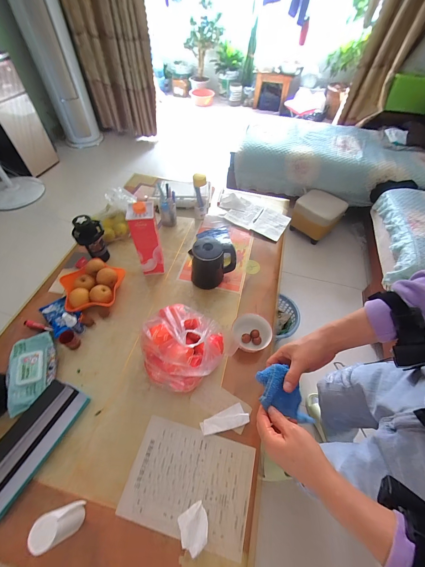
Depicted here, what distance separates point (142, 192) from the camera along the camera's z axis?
133.4 centimetres

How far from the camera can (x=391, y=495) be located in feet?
0.952

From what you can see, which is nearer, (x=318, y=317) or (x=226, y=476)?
(x=226, y=476)

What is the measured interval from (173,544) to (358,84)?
2936 millimetres

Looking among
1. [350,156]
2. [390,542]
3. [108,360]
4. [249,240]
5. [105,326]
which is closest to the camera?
[390,542]

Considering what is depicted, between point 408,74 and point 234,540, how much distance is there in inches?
110.60

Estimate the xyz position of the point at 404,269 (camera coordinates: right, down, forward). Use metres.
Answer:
(0.928, -0.066, 1.139)

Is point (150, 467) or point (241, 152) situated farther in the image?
point (241, 152)

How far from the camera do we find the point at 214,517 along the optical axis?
0.557 meters

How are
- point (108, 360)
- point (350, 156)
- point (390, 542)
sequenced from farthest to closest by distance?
point (350, 156)
point (108, 360)
point (390, 542)

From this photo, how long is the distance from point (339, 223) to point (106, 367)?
186.4 cm

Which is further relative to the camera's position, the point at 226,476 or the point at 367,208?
the point at 367,208

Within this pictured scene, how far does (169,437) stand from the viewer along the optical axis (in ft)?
2.111

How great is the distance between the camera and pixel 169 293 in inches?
36.01

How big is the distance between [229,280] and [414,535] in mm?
792

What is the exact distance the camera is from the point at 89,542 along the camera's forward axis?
526mm

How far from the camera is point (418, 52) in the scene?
167.6 centimetres

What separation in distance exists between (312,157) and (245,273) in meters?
1.316

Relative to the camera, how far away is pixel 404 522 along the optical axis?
0.252 m

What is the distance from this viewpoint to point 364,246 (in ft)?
6.045

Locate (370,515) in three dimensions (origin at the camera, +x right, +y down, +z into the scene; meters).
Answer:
(0.170, 0.250, 0.254)

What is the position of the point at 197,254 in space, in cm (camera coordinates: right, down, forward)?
(-5.2, -10.3, 82.8)

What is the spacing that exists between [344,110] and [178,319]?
245.3 centimetres
